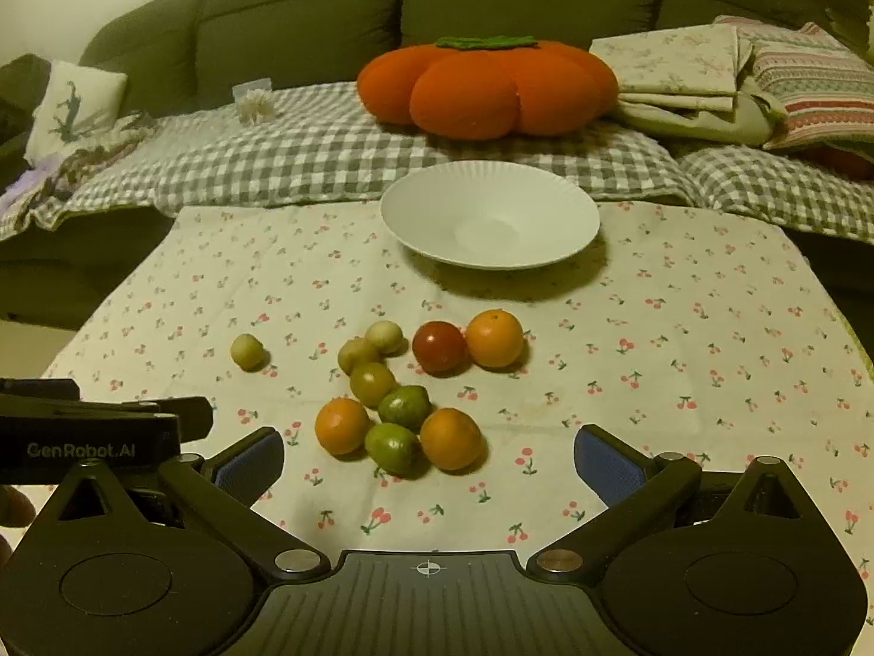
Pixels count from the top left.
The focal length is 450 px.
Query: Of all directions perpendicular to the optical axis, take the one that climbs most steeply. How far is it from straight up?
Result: 41 deg
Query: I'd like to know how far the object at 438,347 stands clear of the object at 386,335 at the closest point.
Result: 16 mm
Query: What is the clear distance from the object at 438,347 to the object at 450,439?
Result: 54 mm
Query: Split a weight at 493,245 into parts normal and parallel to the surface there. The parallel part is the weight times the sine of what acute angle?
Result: 3 deg
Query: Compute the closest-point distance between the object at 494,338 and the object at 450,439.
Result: 57 mm
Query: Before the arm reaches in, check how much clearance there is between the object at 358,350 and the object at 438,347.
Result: 23 mm
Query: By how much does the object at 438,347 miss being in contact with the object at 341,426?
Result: 57 mm
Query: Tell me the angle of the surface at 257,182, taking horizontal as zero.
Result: 46 deg
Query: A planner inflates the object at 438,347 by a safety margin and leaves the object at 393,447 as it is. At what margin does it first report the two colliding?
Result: 60 mm
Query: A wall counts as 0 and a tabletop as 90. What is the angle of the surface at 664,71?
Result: 60 deg
